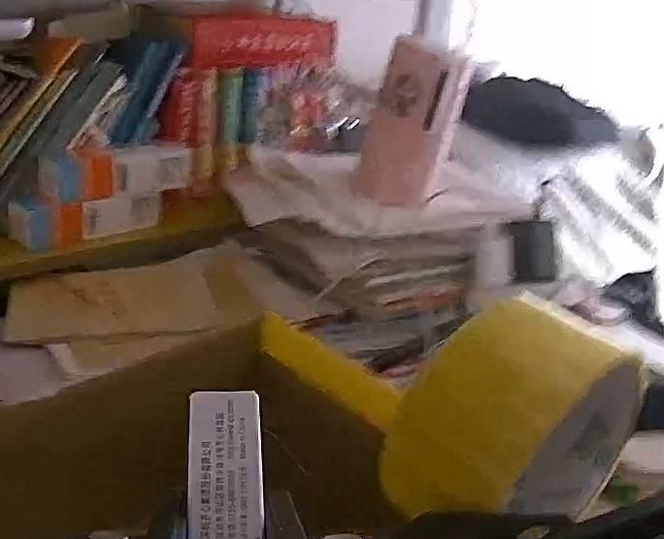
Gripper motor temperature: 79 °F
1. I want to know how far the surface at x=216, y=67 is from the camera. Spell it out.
Thirty-one inches
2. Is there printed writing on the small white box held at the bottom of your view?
Yes, there is.
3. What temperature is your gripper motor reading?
79 °F
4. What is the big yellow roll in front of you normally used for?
It is tape, normally used for sealing boxes and packages.
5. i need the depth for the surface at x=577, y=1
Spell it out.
Sixty-four inches
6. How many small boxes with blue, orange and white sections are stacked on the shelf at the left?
Two
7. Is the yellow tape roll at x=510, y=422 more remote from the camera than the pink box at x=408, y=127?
No
